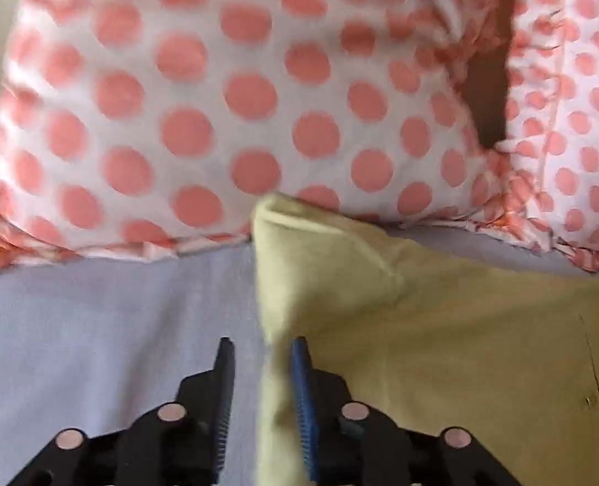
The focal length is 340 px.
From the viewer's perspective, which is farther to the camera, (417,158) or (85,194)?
(417,158)

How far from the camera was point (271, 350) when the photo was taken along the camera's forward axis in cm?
13.6

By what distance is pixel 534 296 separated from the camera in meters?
0.189

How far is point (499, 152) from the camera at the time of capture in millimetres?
327

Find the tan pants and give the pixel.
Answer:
(458,347)

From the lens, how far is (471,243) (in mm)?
260

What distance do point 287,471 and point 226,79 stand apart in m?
0.195

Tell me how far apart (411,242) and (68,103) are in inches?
8.52

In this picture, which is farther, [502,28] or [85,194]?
[502,28]

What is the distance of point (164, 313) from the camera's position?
16.9 cm

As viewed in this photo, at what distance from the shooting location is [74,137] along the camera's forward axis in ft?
0.515

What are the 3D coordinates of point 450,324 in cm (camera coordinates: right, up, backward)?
(8.4, -4.3, -16.7)

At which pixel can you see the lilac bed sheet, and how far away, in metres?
(44, 402), 0.118 metres

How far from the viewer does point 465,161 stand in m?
0.242

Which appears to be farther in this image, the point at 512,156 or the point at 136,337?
the point at 512,156

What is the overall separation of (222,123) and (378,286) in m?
0.121

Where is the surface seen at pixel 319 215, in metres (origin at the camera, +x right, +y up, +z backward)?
(0.011, 0.015, -0.189)

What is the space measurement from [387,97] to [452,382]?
177mm

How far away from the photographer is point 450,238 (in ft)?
0.846
